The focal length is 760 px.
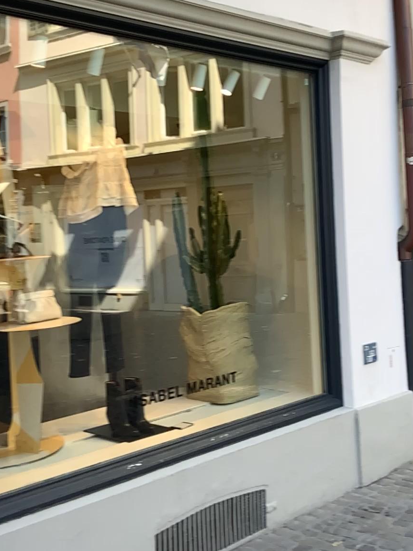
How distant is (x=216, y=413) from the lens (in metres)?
4.31

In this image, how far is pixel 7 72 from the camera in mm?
4098

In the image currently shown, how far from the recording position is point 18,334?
3750mm

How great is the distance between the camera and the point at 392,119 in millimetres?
4792

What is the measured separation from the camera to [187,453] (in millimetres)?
3651

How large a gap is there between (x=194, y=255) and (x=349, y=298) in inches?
39.0

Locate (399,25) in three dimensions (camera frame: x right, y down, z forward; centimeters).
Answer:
(122, -158, 475)

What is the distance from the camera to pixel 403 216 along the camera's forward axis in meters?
4.88

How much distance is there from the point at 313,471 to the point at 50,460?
1557mm

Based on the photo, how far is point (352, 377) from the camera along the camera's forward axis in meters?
4.54

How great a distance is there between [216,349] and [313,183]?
1176 mm

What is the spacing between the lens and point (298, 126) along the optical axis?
16.1 ft

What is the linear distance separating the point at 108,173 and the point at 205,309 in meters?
1.21

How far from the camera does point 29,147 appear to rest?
423cm

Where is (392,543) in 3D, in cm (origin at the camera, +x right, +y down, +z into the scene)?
(89, 127, 373)

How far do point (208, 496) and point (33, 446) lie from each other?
2.88 feet

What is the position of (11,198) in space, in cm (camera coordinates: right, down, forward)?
(-117, -46, 458)
